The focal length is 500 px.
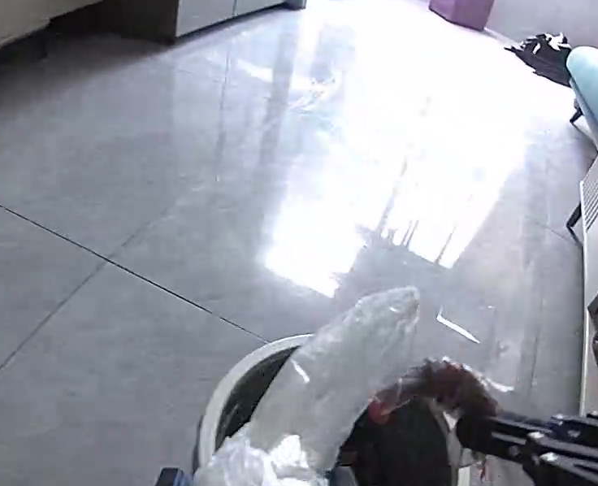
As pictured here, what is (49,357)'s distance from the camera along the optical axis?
683 mm

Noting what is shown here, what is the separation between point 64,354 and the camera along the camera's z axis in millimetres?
692

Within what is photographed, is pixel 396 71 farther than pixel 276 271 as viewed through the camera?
Yes

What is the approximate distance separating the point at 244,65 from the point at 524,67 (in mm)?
1885

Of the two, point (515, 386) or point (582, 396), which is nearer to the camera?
point (582, 396)

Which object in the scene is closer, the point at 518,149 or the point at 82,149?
the point at 82,149

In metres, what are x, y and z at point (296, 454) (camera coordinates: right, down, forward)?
(0.000, 0.046, 0.103)

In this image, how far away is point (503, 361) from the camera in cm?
89.1

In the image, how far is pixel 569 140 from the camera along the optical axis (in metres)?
1.930

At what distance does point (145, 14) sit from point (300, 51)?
59.6 cm

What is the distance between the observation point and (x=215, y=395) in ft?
1.343

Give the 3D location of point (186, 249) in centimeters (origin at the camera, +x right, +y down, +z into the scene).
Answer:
(-20.9, 0.8, 92.0)

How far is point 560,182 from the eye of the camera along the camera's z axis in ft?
5.144

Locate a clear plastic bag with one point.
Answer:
(313, 422)

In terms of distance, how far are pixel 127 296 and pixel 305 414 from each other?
753 mm

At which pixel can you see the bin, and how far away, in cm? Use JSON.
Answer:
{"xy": [240, 373], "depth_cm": 42.7}

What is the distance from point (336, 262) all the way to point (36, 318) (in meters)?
0.565

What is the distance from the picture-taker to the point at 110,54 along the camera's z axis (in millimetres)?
1560

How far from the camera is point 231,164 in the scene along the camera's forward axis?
1.160m
